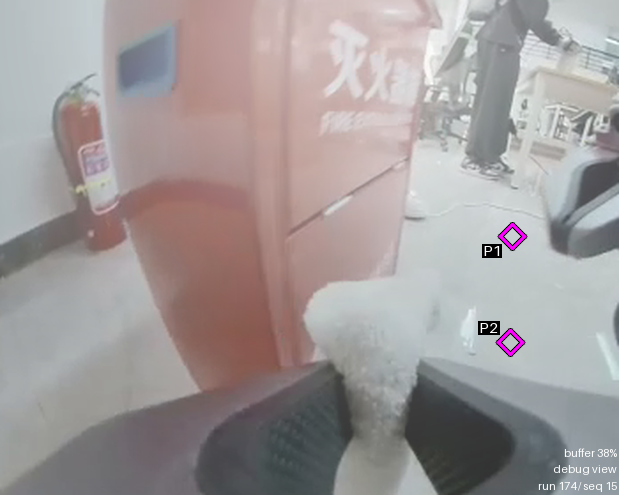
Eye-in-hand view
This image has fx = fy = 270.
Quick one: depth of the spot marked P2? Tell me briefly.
Roughly 42.0 cm.
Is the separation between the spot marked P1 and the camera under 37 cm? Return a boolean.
False
